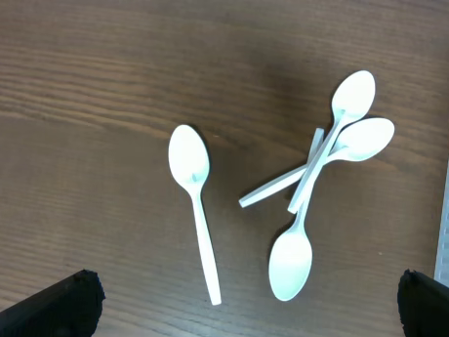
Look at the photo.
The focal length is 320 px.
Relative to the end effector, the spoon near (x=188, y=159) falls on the left.
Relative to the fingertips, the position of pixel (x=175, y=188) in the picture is higher.
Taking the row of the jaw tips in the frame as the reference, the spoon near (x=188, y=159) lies above it.
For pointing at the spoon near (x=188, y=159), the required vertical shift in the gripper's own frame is down.
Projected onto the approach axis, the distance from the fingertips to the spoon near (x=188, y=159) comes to 8.2 inches.
